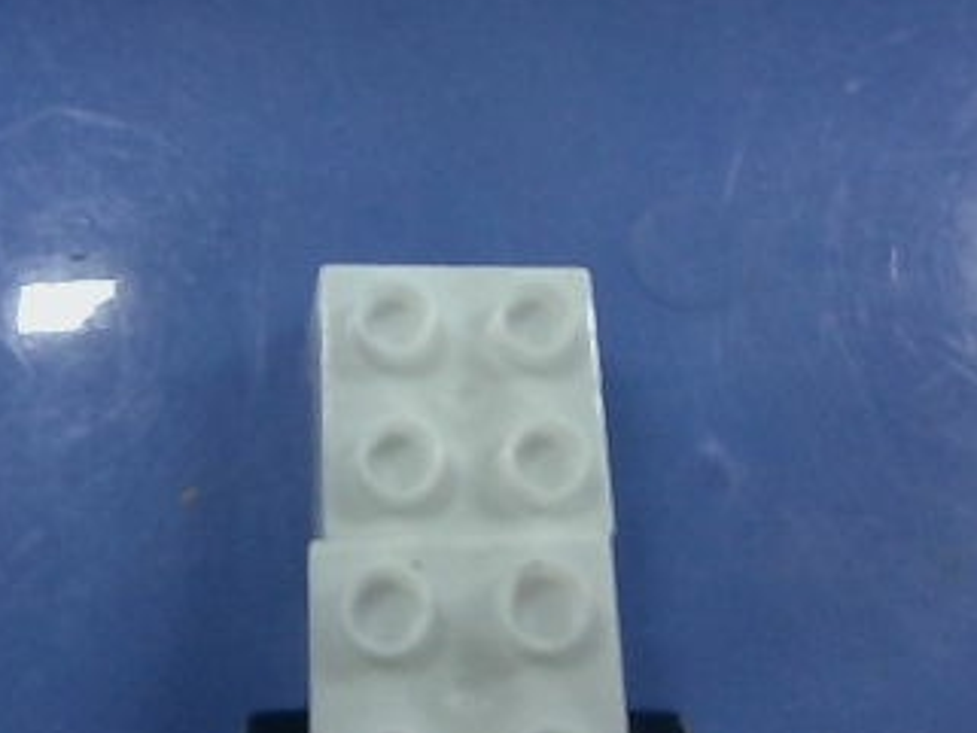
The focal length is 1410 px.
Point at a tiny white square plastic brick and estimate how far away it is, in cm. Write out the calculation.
Location: (458, 369)
Opposite edges: (321, 401), (601, 401)
Size in pixels = 601 - 321 = 280 px
True size ≈ 3.2 cm
Distance = focal length × true size / size in pixels = 1410 × 3.2 / 280 = 16.1 cm
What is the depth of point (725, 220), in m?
0.192
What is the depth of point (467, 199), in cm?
18.9
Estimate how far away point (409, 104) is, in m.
0.194
